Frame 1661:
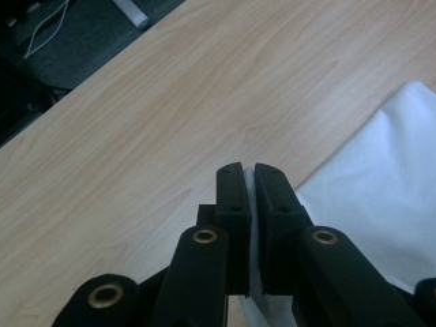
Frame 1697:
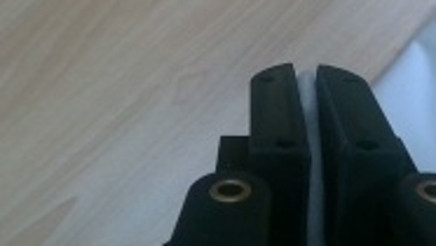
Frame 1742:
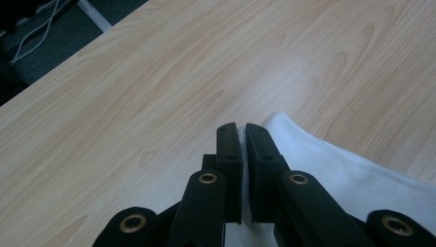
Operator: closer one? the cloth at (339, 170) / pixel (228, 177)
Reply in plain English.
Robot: pixel (228, 177)
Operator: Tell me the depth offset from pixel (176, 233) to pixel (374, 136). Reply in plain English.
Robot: About 142 millimeters further away.
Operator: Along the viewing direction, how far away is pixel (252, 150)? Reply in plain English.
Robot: The depth is 85 millimeters.
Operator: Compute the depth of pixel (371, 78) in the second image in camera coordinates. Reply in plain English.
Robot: Roughly 219 millimeters.
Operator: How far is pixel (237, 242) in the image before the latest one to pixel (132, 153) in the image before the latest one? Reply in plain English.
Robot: approx 185 millimeters
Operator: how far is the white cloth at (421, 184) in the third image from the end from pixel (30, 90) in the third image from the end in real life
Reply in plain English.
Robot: It's about 1466 millimeters.
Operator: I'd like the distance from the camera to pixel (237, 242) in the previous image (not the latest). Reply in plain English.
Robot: 62 millimeters, roughly.
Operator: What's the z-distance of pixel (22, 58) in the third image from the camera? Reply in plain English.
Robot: I'd say 1378 millimeters.
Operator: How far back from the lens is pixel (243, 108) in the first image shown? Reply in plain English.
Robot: The camera is 276 millimeters from pixel (243, 108) in the first image shown.
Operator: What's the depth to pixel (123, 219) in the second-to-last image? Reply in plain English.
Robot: 236 millimeters or so.
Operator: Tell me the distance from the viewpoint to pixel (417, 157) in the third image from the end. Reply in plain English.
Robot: Close to 219 millimeters.
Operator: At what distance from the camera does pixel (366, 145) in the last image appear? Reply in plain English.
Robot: That's 189 millimeters.
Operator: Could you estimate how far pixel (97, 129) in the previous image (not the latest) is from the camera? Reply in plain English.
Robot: Around 251 millimeters.
